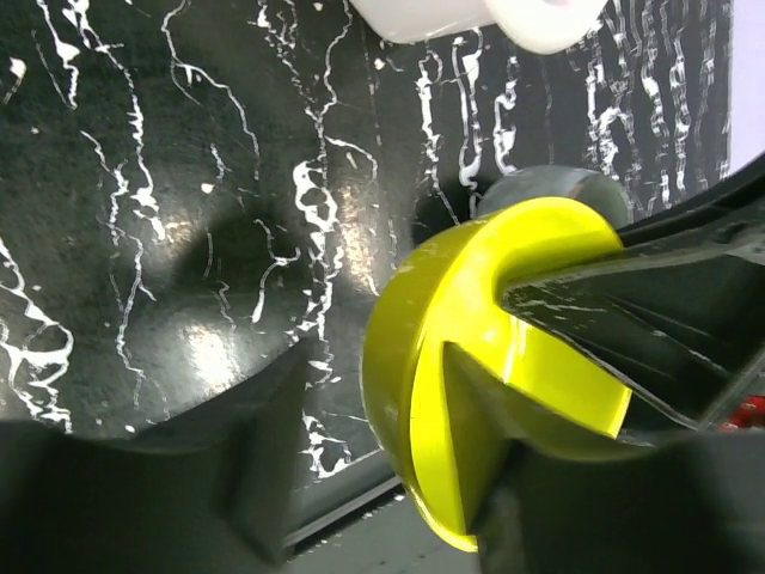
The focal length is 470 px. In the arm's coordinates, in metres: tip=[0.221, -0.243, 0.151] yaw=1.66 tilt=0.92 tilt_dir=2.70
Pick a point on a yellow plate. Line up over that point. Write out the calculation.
Yellow plate: at (439, 298)
Going straight down, the gripper lands at: (243, 302)
Error right in the picture ~ -0.006 m, after correcting for the viewing angle (in raw pixels, the point is right of the landing spot)
Error up in the picture ~ 0.022 m
Picture right, in the arm's axes = (cos(yaw), sin(yaw)) = (cos(1.66), sin(1.66)) = (-0.089, 0.996)
Picture up, in the arm's axes = (-sin(yaw), cos(yaw)) = (-0.996, -0.089)
Move = error right * picture right + error up * picture up = -0.006 * (-0.089, 0.996) + 0.022 * (-0.996, -0.089) = (-0.021, -0.008) m
Goal = tip + move = (0.221, -0.243) + (-0.021, -0.008) = (0.200, -0.251) m
Length of the move = sqrt((-0.021)**2 + (-0.008)**2) = 0.022 m
Lined up to begin with (within 0.02 m)? 0.022 >= 0.02, so no
